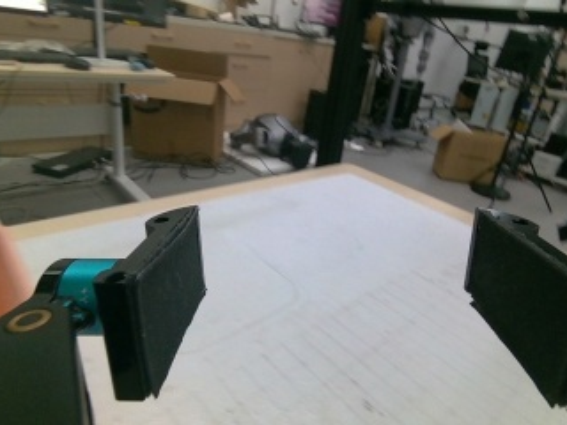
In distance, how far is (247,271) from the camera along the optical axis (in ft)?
1.30

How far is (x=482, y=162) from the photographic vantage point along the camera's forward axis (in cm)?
272.5

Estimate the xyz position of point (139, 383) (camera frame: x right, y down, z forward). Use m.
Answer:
(-0.026, 0.031, 0.071)

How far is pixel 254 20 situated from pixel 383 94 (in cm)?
145.8

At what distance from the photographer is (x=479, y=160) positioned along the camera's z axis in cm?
272.7

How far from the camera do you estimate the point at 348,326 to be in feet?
1.11

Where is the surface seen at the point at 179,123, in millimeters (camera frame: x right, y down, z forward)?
(-619, -536, 2328)

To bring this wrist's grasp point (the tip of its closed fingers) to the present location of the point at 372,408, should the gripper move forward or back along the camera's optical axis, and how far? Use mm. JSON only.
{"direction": "forward", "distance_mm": 153}

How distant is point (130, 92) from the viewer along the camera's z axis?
2.11m

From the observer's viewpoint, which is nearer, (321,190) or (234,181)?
(321,190)

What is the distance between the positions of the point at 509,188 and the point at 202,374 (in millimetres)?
3063

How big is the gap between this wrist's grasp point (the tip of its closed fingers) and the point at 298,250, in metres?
0.33

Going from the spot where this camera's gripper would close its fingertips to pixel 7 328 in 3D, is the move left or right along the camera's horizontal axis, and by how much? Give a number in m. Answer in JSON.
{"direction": "left", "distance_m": 0.057}

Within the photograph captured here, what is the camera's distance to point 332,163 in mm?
1568

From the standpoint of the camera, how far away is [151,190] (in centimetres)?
206.9

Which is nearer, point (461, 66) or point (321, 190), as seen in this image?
point (321, 190)

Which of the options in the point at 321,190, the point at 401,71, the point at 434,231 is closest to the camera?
the point at 434,231

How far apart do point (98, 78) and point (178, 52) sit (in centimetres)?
106.8

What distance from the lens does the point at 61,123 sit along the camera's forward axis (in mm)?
1829

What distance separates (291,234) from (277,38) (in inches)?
111.12

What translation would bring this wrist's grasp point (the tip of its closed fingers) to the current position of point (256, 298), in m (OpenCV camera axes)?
(-0.039, 0.073, 0.246)

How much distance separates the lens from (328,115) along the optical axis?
1.50 m

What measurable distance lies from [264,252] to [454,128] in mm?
2687

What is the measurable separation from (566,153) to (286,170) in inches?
88.55

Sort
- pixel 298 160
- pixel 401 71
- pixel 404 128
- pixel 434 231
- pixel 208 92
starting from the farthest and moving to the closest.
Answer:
pixel 404 128 > pixel 401 71 > pixel 298 160 > pixel 208 92 > pixel 434 231

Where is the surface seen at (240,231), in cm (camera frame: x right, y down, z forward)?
(-5.2, 2.3, 47.1)
